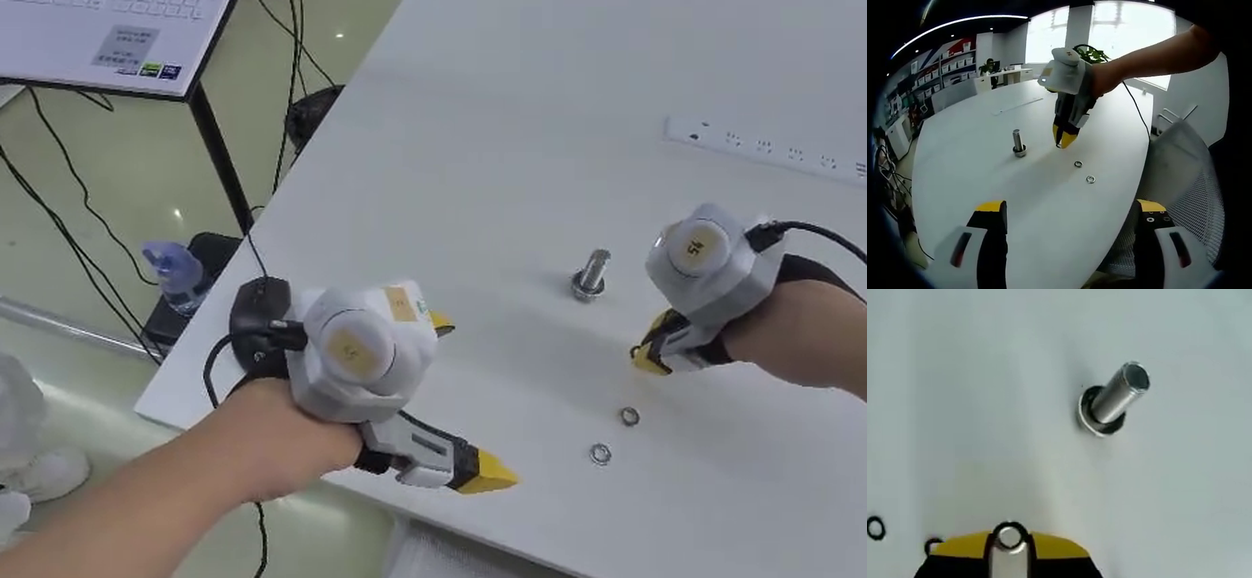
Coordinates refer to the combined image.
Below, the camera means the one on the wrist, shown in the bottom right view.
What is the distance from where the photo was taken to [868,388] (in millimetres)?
151

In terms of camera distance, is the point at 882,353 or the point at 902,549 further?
the point at 882,353

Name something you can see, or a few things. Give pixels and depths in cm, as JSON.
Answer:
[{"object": "white tabletop", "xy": [970, 355], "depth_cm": 17.6}, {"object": "upright bolt", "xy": [1111, 394], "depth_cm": 13.4}]

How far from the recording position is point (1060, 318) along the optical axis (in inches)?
7.97

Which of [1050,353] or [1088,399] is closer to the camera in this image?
[1088,399]

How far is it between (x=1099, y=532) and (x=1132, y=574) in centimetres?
4.7

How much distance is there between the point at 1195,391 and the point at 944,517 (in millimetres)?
245

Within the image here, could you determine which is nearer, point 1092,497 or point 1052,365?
point 1092,497

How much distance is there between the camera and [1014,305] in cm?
19.7

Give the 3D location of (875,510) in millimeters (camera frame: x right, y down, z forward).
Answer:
(-128, 58, 131)

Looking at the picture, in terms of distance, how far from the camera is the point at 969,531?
0.144 m

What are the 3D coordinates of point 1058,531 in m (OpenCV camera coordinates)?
(0.002, 0.066, 0.156)

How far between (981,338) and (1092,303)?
0.382ft

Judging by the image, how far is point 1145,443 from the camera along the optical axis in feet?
0.610

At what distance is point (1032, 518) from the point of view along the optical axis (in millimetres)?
155

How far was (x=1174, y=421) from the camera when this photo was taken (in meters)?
0.198

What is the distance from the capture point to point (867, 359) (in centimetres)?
15.7

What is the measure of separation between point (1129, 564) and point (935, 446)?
16.8 cm
